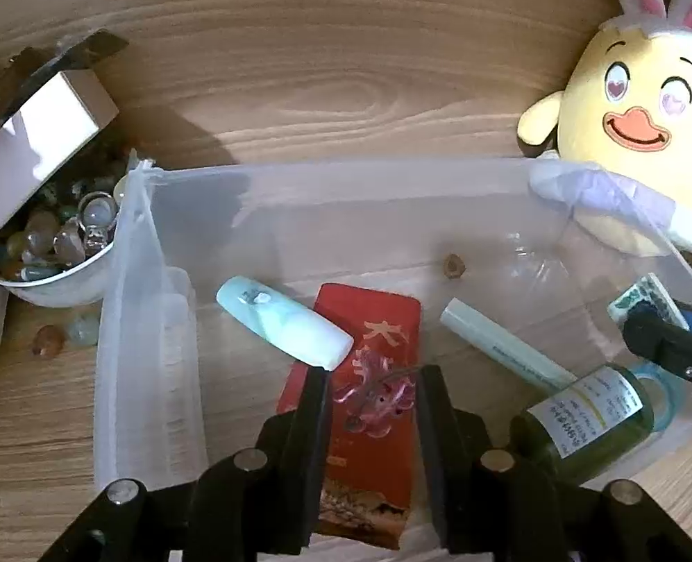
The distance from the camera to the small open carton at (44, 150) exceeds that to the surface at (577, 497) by 7.9 cm.
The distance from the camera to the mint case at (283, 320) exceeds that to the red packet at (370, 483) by 5.3 cm.
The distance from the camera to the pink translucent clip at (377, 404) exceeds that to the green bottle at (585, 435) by 3.6 cm.
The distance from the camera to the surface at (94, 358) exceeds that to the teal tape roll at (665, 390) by 3.5 cm.
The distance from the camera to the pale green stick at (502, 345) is 20.1 cm.
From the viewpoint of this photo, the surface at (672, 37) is 18.2 cm away.
